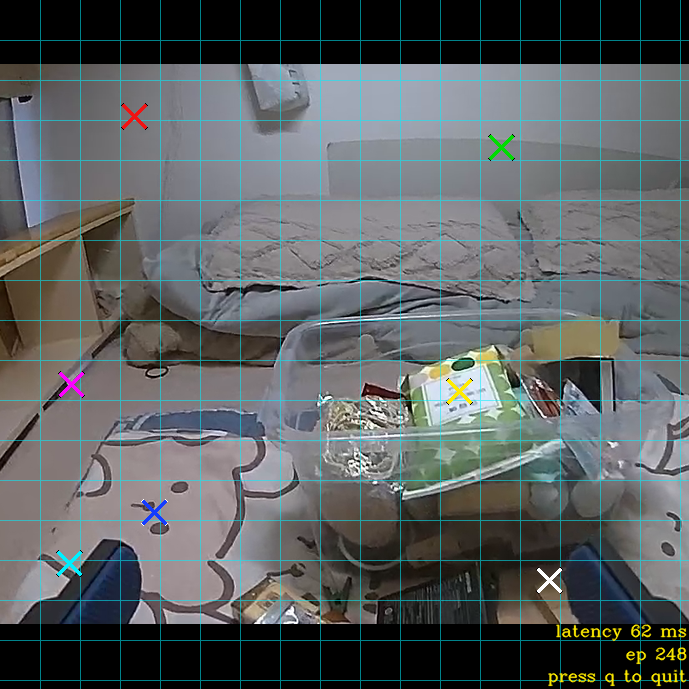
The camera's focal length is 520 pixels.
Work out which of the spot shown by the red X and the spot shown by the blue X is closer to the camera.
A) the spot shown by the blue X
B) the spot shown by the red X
A
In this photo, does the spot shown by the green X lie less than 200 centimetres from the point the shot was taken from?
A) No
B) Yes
B
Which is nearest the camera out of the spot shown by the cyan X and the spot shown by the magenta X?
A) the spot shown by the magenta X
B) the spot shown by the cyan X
B
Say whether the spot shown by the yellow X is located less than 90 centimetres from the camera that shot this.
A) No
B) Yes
B
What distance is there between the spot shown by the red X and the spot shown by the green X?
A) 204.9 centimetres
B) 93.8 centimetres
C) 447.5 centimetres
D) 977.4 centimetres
B
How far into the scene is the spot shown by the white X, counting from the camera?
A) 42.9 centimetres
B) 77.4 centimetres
A
